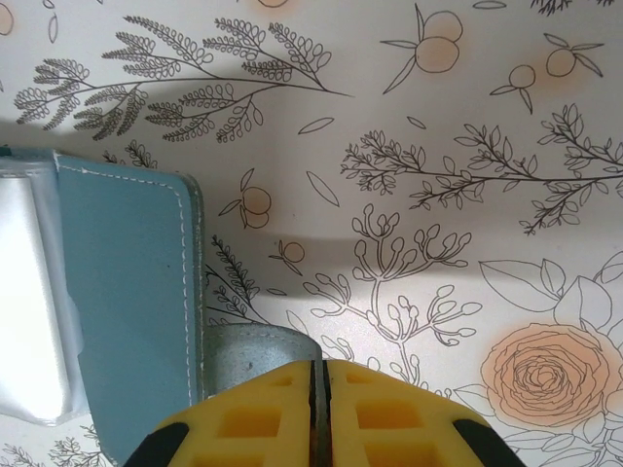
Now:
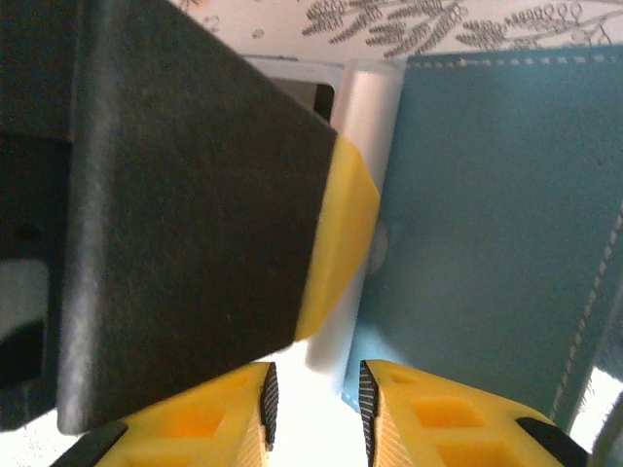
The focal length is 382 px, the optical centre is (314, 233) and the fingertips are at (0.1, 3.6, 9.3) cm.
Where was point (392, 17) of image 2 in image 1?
[89, 104]
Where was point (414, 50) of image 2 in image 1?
[115, 131]
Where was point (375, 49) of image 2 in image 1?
[83, 132]
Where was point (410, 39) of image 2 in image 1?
[110, 122]
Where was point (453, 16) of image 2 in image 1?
[137, 99]
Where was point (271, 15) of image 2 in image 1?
out of view
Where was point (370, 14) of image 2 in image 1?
[69, 101]
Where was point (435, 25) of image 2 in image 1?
[126, 109]
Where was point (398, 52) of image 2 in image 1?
[103, 134]
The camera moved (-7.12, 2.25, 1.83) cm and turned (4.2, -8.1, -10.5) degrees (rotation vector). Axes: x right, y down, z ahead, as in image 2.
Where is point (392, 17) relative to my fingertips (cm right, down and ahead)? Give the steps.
Match in image 1: (89, 104)
Lens distortion: small
Corrected for the turn = (89, 104) rotated by (-4.2, 8.1, 10.5) degrees = (182, 111)
Parallax in x = 182 - 392 = -210 px
Pixels from centre = 182 - 314 = -132 px
Depth = (focal length * move right - pixels from centre * move ahead) / parallax = (382 * (-7.12) - (-132) * 1.83) / (-210) = (-2719.84 - (-241.56)) / (-210) = -2478.28 / (-210) = 11.8 cm
Right of the camera = (x - centre x) * depth / focal length = (392 - 314) * 11.8 / 382 = 2.4 cm
Down from the camera = (y - centre y) * depth / focal length = (17 - 233) * 11.8 / 382 = -6.7 cm
Offset = (right, down, depth) - fingertips = (2.4, -6.7, 11.8) - (0.1, 3.6, 9.3) = (2.3, -10.3, 2.5) cm
Between the fingers? no
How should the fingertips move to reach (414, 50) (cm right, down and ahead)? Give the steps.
Match in image 1: (115, 131)
Lens distortion: small
Corrected for the turn = (115, 131) rotated by (-4.2, 8.1, 10.5) degrees = (199, 138)
Parallax in x = 199 - 414 = -215 px
Pixels from centre = 199 - 314 = -115 px
Depth = (focal length * move right - pixels from centre * move ahead) / parallax = (382 * (-7.12) - (-115) * 1.83) / (-215) = (-2719.84 - (-210.45)) / (-215) = -2509.39 / (-215) = 11.7 cm
Right of the camera = (x - centre x) * depth / focal length = (414 - 314) * 11.7 / 382 = 3.1 cm
Down from the camera = (y - centre y) * depth / focal length = (50 - 233) * 11.7 / 382 = -5.6 cm
Offset = (right, down, depth) - fingertips = (3.1, -5.6, 11.7) - (0.1, 3.6, 9.3) = (3.0, -9.2, 2.4) cm
Between the fingers? no
